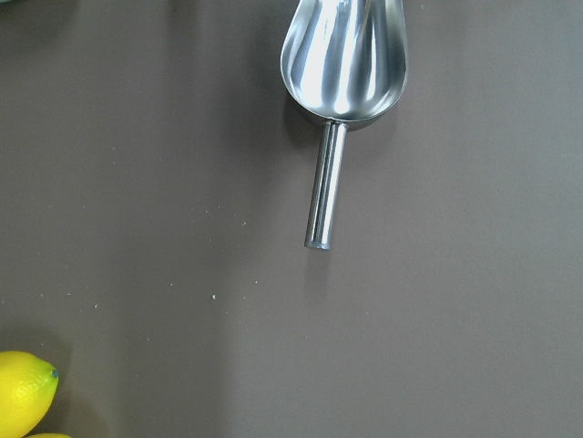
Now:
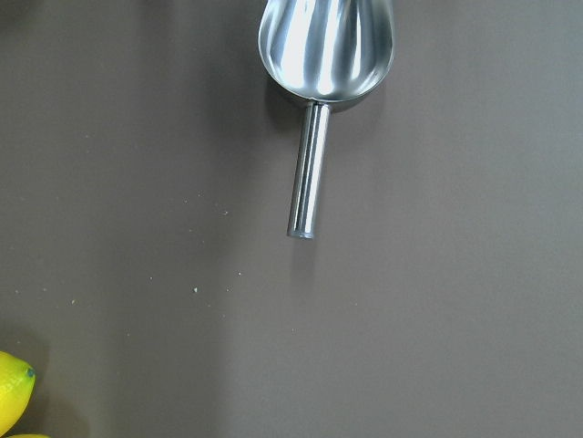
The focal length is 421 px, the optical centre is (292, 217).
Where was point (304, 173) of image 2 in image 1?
[322, 188]
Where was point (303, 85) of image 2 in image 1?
[321, 104]
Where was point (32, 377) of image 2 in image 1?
[56, 378]
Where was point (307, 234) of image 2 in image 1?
[323, 246]
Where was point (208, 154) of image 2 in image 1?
[228, 167]
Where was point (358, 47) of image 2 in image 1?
[373, 70]
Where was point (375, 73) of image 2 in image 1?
[389, 94]
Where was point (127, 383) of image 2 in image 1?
[146, 386]
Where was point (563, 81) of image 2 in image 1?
[566, 105]
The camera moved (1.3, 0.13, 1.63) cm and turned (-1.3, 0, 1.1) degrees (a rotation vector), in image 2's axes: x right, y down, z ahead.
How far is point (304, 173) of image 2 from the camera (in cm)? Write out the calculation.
In image 1: (322, 188)
Lens distortion: small
Without the rotation = (322, 188) rotated by (1.3, 0, -1.1) degrees = (321, 178)
Parallax in x = 321 - 304 = 17 px
Pixels from centre = 321 - 292 = 29 px
Depth = (focal length * move right - pixels from centre * move ahead) / parallax = (421 * 1.3 - 29 * 1.63) / 17 = (547.3 - 47.27) / 17 = 500.03 / 17 = 29.4 cm
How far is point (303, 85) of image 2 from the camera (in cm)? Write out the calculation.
In image 1: (321, 104)
Lens distortion: small
Without the rotation = (321, 104) rotated by (1.3, 0, -1.1) degrees = (319, 93)
Parallax in x = 319 - 303 = 16 px
Pixels from centre = 319 - 292 = 27 px
Depth = (focal length * move right - pixels from centre * move ahead) / parallax = (421 * 1.3 - 27 * 1.63) / 16 = (547.3 - 44.01) / 16 = 503.29 / 16 = 31.5 cm
